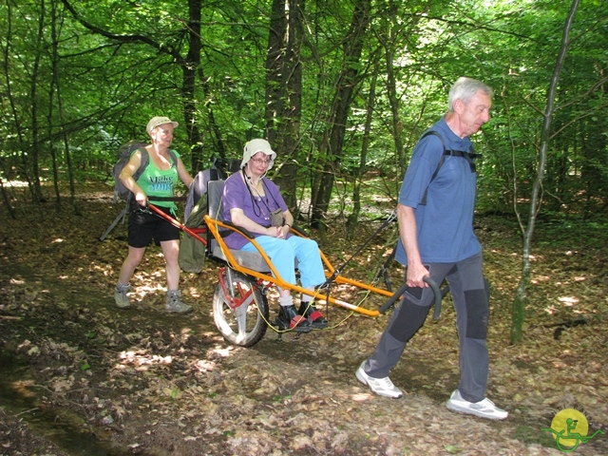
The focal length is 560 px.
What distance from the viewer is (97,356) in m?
4.74

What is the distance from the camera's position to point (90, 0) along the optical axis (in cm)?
1059

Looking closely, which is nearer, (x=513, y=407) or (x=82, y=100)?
(x=513, y=407)

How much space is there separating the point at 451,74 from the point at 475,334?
4.41 metres

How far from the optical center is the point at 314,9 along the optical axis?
8.22 m

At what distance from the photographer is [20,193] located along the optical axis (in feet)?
44.3

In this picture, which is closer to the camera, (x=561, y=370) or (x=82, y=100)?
(x=561, y=370)

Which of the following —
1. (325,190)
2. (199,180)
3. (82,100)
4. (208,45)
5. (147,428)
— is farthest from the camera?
(82,100)

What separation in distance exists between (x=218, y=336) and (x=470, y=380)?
2.54m

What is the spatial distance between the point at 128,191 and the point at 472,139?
236 inches

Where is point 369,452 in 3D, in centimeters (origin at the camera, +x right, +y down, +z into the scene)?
(39, 135, 338)

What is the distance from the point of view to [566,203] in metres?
9.14

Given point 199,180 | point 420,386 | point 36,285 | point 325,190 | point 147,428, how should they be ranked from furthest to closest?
1. point 325,190
2. point 36,285
3. point 199,180
4. point 420,386
5. point 147,428

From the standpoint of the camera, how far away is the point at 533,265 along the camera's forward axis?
8.36 m

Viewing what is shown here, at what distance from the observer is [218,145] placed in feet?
28.1

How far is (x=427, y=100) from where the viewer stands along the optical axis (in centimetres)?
656

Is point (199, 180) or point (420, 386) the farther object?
point (199, 180)

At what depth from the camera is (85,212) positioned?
12.1m

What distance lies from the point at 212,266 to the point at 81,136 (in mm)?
4872

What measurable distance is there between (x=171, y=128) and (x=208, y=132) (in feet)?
9.49

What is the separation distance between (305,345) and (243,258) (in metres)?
1.16

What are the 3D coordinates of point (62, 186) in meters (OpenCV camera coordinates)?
(-7.01, -1.20, 16.36)

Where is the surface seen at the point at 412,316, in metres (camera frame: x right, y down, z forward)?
(0.74, 0.61, 3.86)
